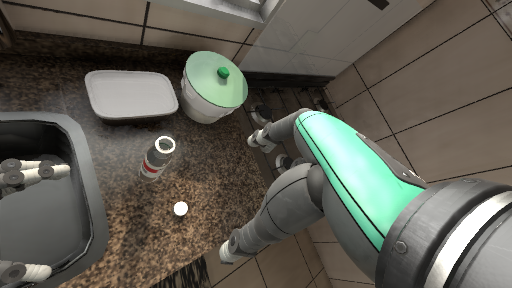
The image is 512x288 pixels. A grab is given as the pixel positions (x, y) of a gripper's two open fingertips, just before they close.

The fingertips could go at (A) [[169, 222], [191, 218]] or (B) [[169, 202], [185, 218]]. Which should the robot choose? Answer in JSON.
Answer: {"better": "B", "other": "slips"}

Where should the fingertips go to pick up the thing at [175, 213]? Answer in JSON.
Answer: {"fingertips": [[174, 198], [183, 219]]}

